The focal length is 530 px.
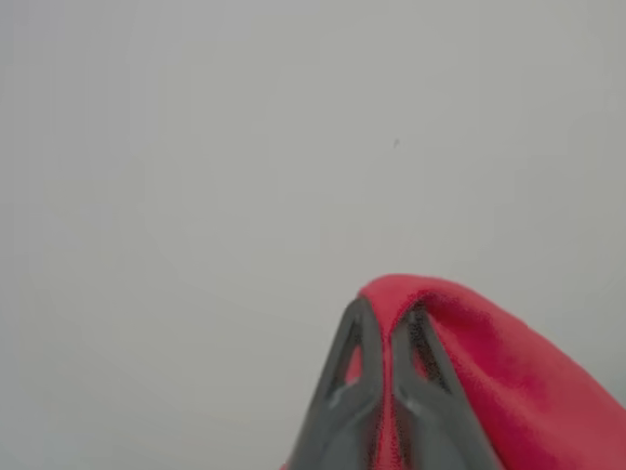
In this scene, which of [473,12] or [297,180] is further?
[297,180]

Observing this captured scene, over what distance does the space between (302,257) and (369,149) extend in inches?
5.66

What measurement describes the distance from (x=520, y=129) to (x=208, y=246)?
35.0cm

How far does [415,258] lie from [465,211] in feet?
0.247

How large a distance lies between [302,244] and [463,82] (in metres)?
0.237

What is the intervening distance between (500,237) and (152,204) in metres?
0.367

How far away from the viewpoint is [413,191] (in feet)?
1.744

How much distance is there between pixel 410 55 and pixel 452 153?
101 mm

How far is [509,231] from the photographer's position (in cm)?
53.2

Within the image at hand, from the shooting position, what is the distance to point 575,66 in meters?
0.447

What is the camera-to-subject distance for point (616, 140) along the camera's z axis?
0.469 meters

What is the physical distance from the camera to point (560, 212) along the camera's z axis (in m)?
0.513

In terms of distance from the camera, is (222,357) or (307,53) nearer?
(307,53)

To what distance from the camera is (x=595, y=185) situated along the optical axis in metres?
0.492

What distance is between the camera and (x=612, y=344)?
0.570 meters

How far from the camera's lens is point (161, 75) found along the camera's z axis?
0.515 m

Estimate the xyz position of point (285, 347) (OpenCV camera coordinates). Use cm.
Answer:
(-3.2, 13.5, 64.8)

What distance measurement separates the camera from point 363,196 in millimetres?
544

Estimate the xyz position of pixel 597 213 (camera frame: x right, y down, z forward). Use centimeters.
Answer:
(28.7, -2.1, 50.5)

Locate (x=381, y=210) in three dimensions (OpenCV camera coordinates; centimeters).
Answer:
(7.0, -2.5, 54.8)
